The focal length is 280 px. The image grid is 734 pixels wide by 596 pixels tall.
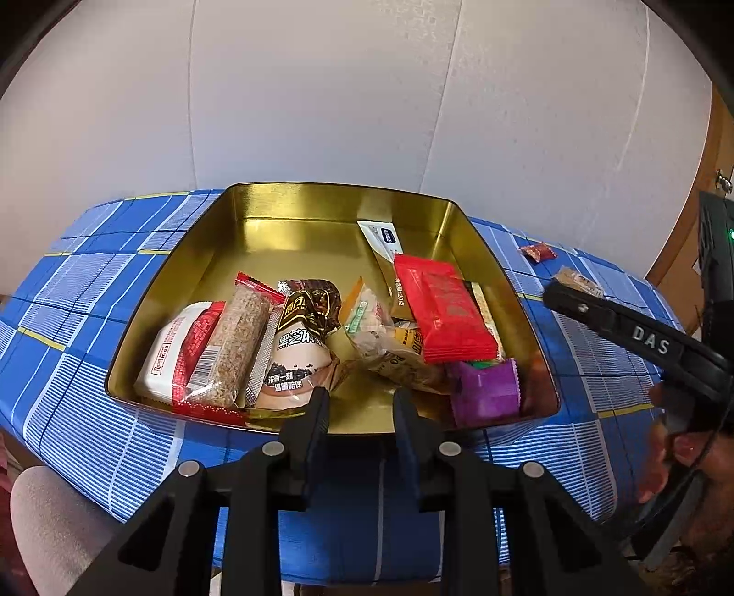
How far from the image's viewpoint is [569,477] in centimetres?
15.2

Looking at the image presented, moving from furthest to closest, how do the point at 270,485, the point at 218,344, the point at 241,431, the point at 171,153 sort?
the point at 171,153 → the point at 218,344 → the point at 241,431 → the point at 270,485

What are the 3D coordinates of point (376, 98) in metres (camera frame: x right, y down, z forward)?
(0.020, -0.318, 0.314)

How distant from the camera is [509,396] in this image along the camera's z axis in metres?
0.164

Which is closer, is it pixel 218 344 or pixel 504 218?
pixel 218 344

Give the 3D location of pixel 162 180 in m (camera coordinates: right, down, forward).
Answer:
(-0.367, -0.257, 0.376)

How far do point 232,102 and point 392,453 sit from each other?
48.5cm

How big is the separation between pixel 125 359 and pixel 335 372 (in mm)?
136

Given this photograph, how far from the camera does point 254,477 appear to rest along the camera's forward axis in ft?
0.208

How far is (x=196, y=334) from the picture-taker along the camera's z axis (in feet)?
0.566

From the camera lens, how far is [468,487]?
0.060 metres

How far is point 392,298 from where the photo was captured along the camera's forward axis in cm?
24.1

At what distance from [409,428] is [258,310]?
14.2cm

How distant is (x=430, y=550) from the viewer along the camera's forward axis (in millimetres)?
121

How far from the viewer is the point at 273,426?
15.9cm

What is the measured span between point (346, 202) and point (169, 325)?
0.777ft

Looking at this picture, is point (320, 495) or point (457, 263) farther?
point (457, 263)

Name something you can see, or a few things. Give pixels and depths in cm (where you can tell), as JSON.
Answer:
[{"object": "red packet", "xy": [442, 316], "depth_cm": 18.4}, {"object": "wooden door", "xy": [688, 238]}, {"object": "purple packet", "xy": [483, 389], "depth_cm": 16.2}, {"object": "gold tin", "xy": [284, 229], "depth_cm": 31.3}]
